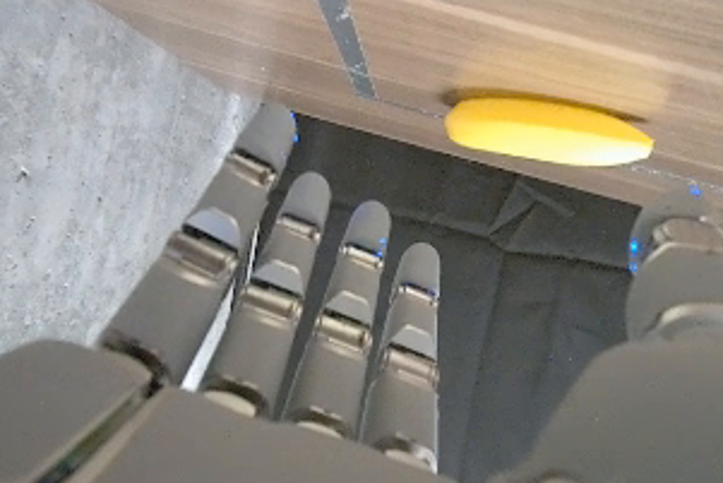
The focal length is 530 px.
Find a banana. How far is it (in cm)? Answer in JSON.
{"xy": [546, 128], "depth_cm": 34.1}
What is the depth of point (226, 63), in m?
0.53
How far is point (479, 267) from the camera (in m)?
0.79
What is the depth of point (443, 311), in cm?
80.5
